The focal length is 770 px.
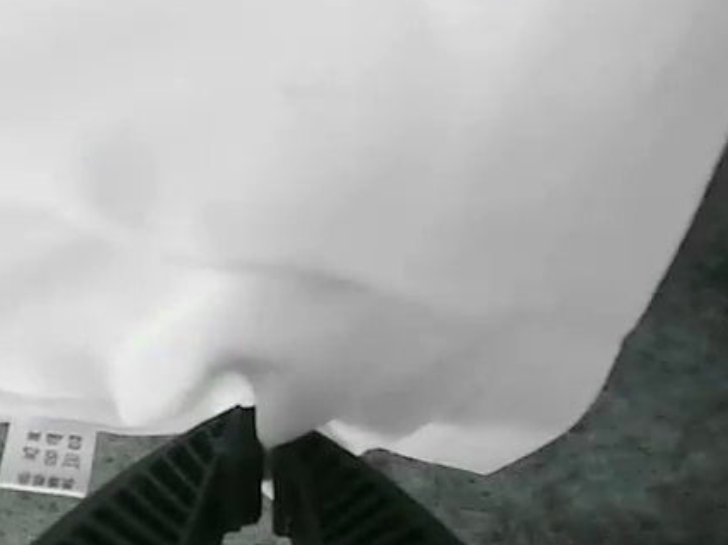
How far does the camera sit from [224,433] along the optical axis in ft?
0.401

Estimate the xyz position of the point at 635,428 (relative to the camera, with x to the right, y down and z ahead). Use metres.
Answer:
(0.052, 0.030, 0.150)

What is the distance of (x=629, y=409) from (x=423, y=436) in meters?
0.039

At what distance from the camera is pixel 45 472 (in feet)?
0.537

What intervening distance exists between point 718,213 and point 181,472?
92mm

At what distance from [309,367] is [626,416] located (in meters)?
0.062

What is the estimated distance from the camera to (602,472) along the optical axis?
157 millimetres

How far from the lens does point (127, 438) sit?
151mm

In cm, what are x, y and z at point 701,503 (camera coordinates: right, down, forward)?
(6.8, 4.7, 16.0)

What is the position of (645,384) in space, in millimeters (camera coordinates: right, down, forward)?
(52, 21, 145)

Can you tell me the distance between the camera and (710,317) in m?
0.137

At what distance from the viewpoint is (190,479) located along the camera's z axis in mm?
108

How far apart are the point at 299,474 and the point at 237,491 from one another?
11mm

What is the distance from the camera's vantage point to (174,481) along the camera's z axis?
0.107 meters

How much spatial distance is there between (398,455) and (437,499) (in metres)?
0.016

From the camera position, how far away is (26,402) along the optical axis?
149 mm

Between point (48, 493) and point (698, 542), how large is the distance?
0.464 ft

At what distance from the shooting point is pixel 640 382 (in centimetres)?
14.4
